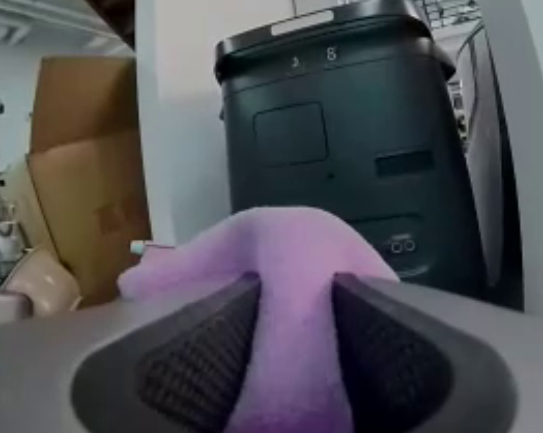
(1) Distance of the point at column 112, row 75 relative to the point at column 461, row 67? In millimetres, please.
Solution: 1015
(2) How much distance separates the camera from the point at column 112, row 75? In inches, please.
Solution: 29.0
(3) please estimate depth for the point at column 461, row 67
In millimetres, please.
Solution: 766
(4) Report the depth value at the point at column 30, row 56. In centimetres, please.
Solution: 243.7
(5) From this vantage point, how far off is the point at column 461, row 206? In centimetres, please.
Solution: 56.2
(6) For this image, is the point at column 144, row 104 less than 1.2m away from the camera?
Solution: yes
